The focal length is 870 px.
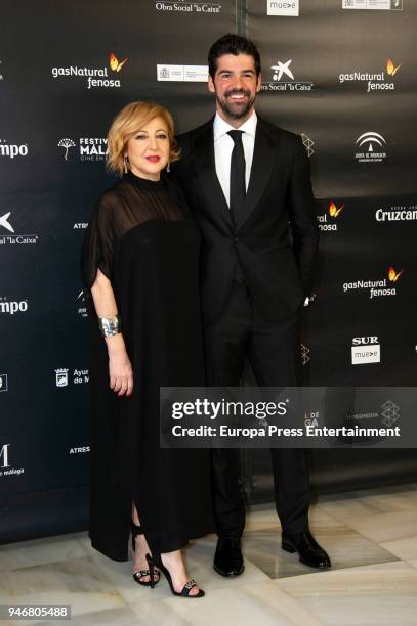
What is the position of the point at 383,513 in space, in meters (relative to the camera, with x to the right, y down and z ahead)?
(0.77, 0.88, 3.80)

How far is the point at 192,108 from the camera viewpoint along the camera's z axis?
3.57 metres

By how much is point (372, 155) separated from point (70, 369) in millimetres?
1621

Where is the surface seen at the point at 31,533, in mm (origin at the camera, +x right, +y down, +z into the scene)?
(-724, 901, 3545)

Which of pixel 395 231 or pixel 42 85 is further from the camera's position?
pixel 395 231

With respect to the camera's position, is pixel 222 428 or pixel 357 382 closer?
pixel 222 428

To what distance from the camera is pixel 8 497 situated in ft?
11.5

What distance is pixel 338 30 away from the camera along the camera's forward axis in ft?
12.2

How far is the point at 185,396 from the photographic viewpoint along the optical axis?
10.1 feet

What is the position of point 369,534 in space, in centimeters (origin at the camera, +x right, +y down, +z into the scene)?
(66, 91, 355)

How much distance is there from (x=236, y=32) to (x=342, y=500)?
2121 mm

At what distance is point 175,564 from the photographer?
9.75 ft

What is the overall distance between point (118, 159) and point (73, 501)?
1.51m

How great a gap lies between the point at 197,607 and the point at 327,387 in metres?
1.32

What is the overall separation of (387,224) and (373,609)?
1.74 m

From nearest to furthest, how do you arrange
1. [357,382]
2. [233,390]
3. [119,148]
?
[119,148] < [233,390] < [357,382]

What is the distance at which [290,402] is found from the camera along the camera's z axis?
323 centimetres

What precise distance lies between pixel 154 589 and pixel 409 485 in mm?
1618

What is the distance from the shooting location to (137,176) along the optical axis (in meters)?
2.89

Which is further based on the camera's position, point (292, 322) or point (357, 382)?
point (357, 382)

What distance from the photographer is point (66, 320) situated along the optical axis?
11.5 ft

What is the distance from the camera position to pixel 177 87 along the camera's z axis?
353 centimetres

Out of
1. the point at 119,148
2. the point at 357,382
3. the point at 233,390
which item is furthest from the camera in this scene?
the point at 357,382
